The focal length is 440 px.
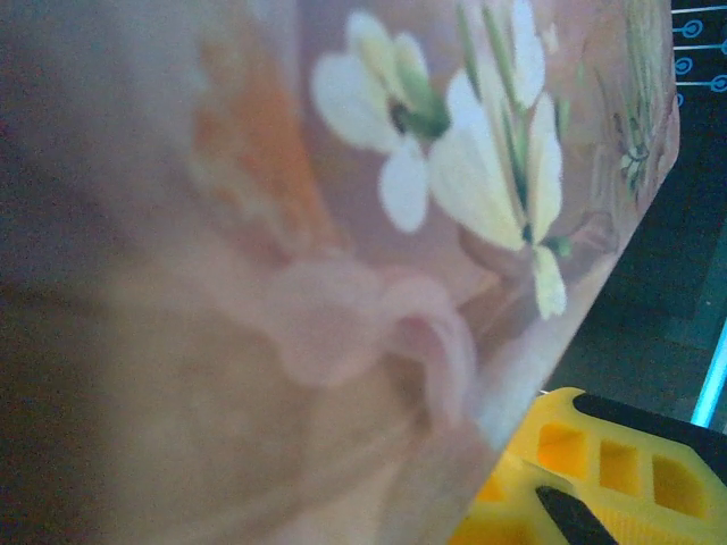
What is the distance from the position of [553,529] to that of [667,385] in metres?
0.665

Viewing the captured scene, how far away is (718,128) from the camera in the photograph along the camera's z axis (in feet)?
1.608

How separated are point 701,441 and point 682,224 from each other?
0.545 m

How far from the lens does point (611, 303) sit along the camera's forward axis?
0.603 meters

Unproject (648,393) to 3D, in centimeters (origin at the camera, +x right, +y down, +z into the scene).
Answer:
(39.0, 16.7, 60.0)

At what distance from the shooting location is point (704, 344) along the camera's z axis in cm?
54.7

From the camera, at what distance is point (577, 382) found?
65.7 centimetres

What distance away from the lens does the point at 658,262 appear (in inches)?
21.92

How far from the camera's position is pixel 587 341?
0.633m

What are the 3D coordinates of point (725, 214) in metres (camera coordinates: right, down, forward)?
(0.418, -0.067, 0.505)

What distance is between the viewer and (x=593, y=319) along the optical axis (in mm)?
622

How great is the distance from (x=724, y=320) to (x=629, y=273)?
11.4 centimetres

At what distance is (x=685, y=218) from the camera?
1.733 feet

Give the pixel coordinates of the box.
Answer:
[398,226]
